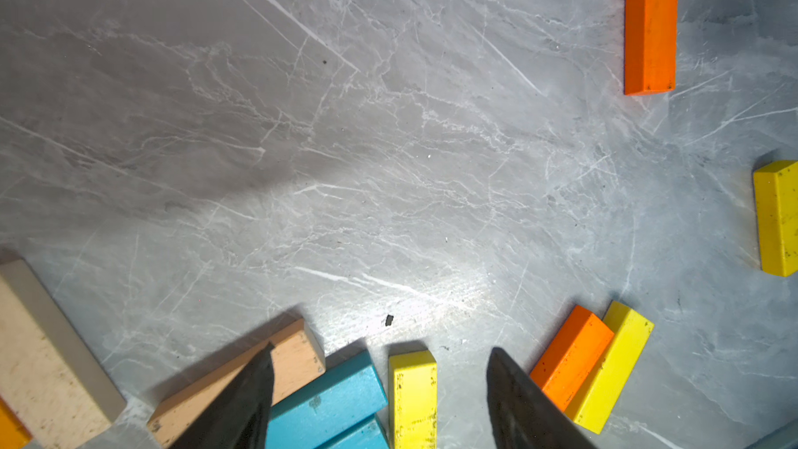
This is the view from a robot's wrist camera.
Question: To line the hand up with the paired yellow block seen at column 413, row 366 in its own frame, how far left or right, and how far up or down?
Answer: Right: 2 centimeters; down: 8 centimeters

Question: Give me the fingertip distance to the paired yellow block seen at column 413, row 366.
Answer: 10 centimeters

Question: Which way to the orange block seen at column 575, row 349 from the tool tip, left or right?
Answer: Right

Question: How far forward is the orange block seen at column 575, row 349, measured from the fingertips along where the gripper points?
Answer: 8 centimeters

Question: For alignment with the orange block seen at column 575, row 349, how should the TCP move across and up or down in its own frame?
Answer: Right: 14 centimeters; down: 10 centimeters

